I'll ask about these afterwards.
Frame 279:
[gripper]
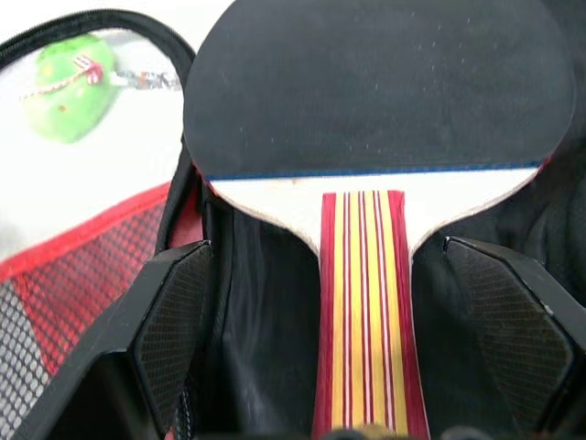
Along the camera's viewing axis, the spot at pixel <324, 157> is 135 millimetres out.
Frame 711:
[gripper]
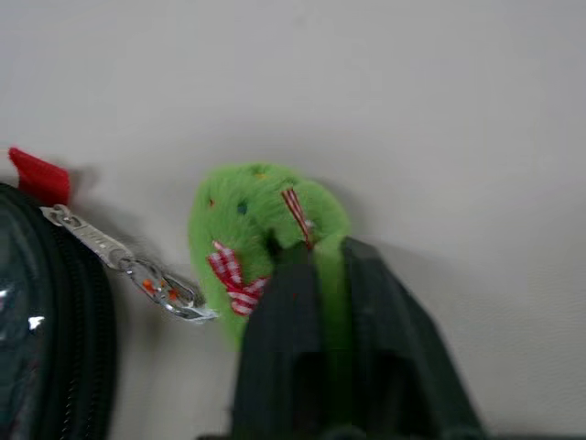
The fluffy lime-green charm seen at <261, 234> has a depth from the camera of 98 millimetres.
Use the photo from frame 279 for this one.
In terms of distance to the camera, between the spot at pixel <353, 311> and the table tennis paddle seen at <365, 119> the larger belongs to the table tennis paddle seen at <365, 119>.
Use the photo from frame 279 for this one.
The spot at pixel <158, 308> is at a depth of 67 millimetres.
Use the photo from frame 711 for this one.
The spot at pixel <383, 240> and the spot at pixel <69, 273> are 93 millimetres apart.
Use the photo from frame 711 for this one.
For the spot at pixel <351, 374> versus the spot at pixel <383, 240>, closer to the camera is the spot at pixel <351, 374>.
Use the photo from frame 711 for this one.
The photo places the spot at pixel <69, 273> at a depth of 103 millimetres.
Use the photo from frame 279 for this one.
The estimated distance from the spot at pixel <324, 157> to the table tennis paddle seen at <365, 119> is 23 millimetres.
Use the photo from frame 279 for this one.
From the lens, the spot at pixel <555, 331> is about 62 millimetres away.
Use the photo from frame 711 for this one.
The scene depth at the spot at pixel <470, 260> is 103 millimetres.
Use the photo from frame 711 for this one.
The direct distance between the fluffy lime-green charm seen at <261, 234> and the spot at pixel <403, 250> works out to 43 millimetres.
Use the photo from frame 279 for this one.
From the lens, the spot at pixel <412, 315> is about 99 millimetres away.
